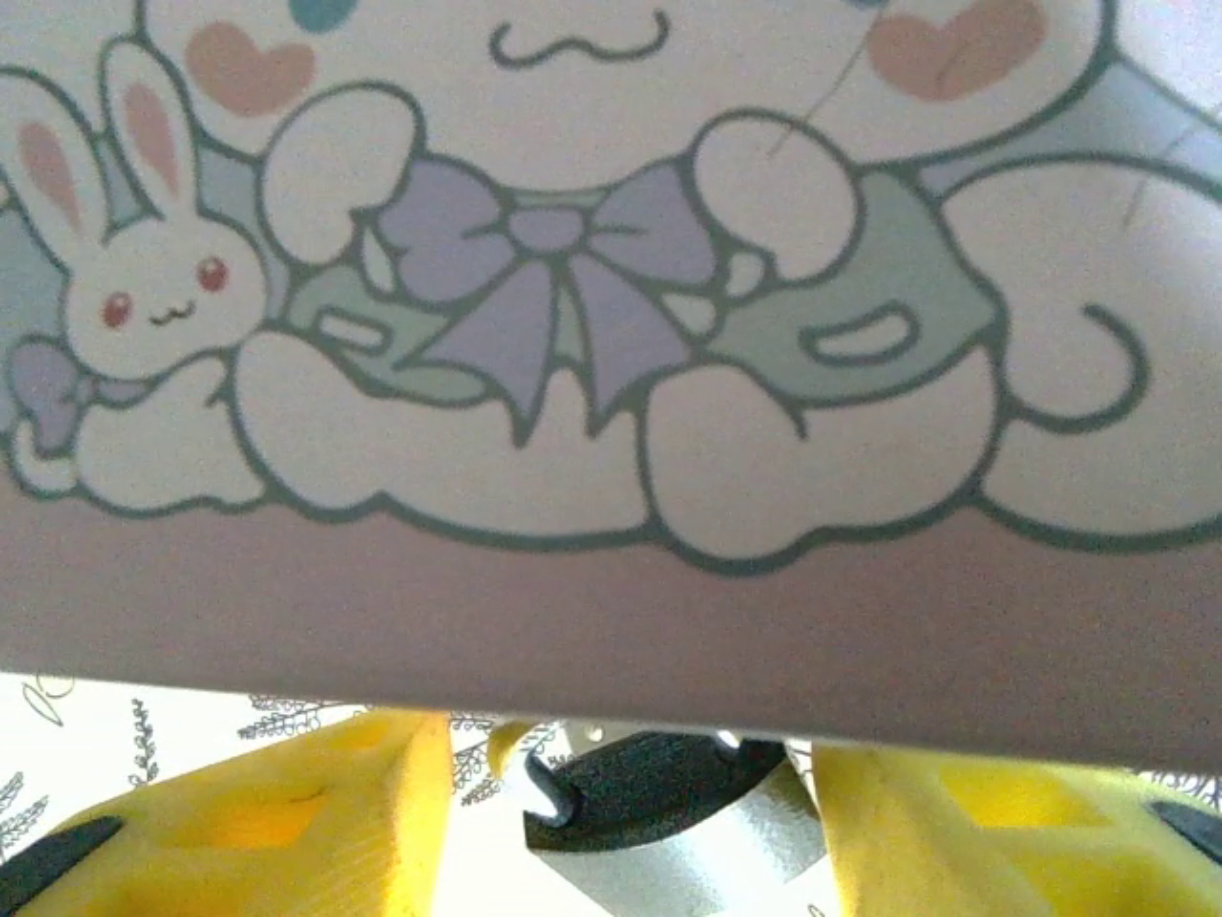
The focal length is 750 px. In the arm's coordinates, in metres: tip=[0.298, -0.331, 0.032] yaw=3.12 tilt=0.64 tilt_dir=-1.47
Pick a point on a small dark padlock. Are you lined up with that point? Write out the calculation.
Small dark padlock: at (650, 788)
Spot straight below the gripper: (631, 731)
Gap right in the image ~ 0.003 m
Gap up in the image ~ -0.005 m
Image right, in the arm's axes = (cos(yaw), sin(yaw)) = (cos(3.12), sin(3.12)) = (-1.000, 0.022)
Image up, in the arm's axes = (-sin(yaw), cos(yaw)) = (-0.022, -1.000)
Move = gap right * image right + gap up * image up = 0.003 * (-1.000, 0.022) + (-0.005) * (-0.022, -1.000) = (-0.003, 0.005) m
Target = tip + move = (0.298, -0.331) + (-0.003, 0.005) = (0.295, -0.326) m
Length of the move = sqrt((-0.003)**2 + 0.005**2) = 0.006 m
Lined up (within 0.02 m)? 0.006 < 0.02, so yes
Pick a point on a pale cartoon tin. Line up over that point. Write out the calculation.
Pale cartoon tin: at (573, 287)
Spot straight below the gripper: (631, 731)
Gap right in the image ~ 0.002 m
Gap up in the image ~ 0.034 m
Image right, in the arm's axes = (cos(yaw), sin(yaw)) = (cos(3.12), sin(3.12)) = (-1.000, 0.022)
Image up, in the arm's axes = (-sin(yaw), cos(yaw)) = (-0.022, -1.000)
Move = gap right * image right + gap up * image up = 0.002 * (-1.000, 0.022) + 0.034 * (-0.022, -1.000) = (-0.003, -0.034) m
Target = tip + move = (0.298, -0.331) + (-0.003, -0.034) = (0.295, -0.365) m
Length of the move = sqrt((-0.003)**2 + (-0.034)**2) = 0.034 m
Already lined up (within 0.02 m)? 0.034 >= 0.02, so no
